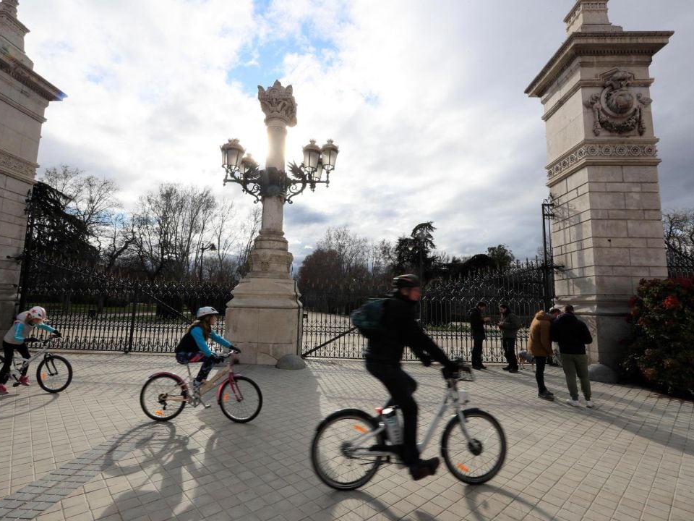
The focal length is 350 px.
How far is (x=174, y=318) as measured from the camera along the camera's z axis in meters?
12.7

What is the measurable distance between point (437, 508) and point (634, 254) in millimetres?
8871

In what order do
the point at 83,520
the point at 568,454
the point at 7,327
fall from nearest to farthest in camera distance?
the point at 83,520 < the point at 568,454 < the point at 7,327

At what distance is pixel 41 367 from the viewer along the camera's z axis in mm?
6142

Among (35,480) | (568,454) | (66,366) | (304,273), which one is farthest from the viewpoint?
(304,273)

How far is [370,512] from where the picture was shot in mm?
2982

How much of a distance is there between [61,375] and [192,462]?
14.2ft

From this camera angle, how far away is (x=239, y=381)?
5138 mm

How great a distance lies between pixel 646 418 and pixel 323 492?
18.0 ft

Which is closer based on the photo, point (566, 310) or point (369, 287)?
point (566, 310)

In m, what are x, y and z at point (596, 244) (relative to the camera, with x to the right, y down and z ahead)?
(6.16, -0.40, 8.95)

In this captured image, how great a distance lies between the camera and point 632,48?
31.5ft

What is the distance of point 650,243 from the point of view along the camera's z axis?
29.4ft

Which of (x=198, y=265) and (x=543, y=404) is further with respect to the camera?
(x=198, y=265)

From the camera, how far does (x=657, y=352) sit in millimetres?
7203

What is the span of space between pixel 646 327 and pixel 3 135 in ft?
58.5

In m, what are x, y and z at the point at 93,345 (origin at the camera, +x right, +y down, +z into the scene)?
(-8.51, 2.85, 11.51)

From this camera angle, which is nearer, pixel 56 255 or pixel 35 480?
pixel 35 480

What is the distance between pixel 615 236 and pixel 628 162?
2.00 m

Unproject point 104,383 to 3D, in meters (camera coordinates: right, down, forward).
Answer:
(-4.92, 2.50, 6.96)

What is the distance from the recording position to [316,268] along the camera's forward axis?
57.0 meters

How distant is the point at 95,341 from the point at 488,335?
63.1ft

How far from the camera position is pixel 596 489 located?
346 centimetres
